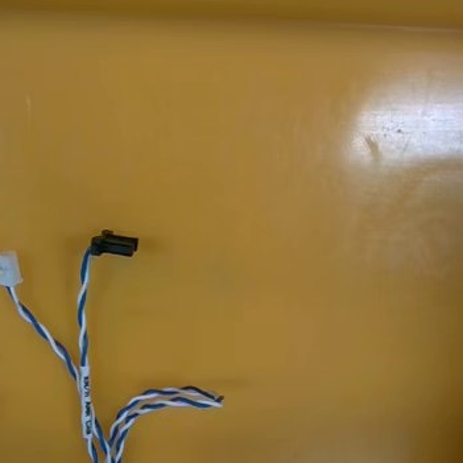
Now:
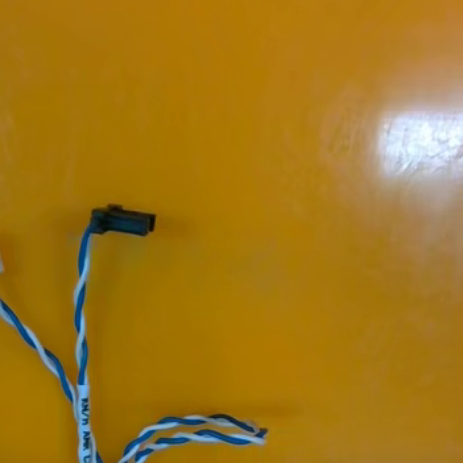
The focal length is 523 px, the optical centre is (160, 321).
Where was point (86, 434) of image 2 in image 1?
[87, 404]
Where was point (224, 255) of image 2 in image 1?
[191, 266]
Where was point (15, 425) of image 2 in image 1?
[32, 398]
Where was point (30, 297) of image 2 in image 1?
[43, 300]
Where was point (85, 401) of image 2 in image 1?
[86, 379]
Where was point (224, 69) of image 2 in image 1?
[188, 129]
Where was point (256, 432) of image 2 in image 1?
[216, 398]
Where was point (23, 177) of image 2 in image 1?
[37, 210]
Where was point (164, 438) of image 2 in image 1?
[147, 404]
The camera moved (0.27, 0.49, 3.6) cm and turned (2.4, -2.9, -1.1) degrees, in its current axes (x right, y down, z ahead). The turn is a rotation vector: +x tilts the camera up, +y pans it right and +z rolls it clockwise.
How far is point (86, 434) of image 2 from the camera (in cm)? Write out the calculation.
In image 1: (87, 404)
Lens distortion: small
Without the rotation = (87, 404) rotated by (-2.4, 2.9, 1.1) degrees = (112, 425)
Shift in x = 112 - 86 = 26 px
Pixels from centre = 112 - 160 = -48 px
Depth = (focal length * move right - pixels from centre * move ahead) / shift = (523 * 0.27 - (-48) * 3.6) / 26 = (141.21 - (-172.8)) / 26 = 314.01 / 26 = 12.1 cm
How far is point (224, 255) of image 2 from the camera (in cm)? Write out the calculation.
In image 1: (191, 266)
Lens distortion: small
Without the rotation = (191, 266) rotated by (-2.4, 2.9, 1.1) degrees = (218, 289)
Shift in y = 289 - 255 = 34 px
Pixels from centre = 289 - 321 = -32 px
Depth = (focal length * move down - pixels from centre * move ahead) / shift = (523 * 0.49 - (-32) * 3.6) / 34 = (256.27 - (-115.2)) / 34 = 371.47 / 34 = 10.9 cm
